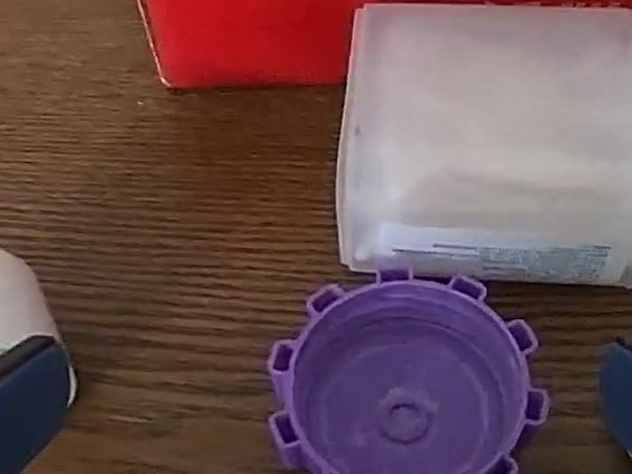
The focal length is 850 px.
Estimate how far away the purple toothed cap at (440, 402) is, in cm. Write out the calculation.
True size ≈ 5.1 cm
Edges: (280, 405), (547, 400)
Size in the image = √((547 − 280)² + (405 − 400)²) = 267 px
Depth = focal length × true size ÷ size in the image = 850 × 5.1 ÷ 267 = 16.2 cm
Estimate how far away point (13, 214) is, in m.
0.213
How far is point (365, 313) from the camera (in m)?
0.169
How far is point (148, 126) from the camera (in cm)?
23.1
